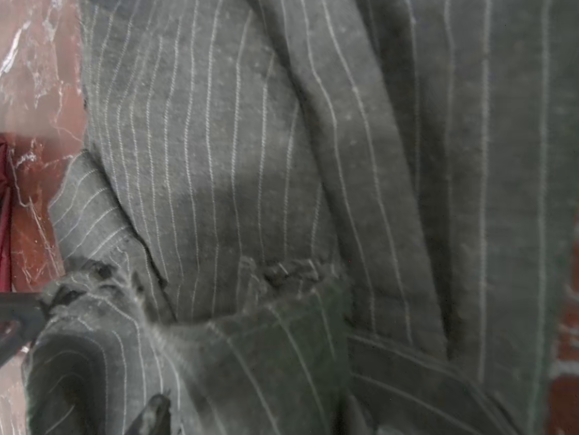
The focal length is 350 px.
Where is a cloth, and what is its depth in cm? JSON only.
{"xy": [313, 205], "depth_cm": 11.2}
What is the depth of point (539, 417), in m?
0.092
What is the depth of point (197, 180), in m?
0.140
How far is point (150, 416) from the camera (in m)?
0.083
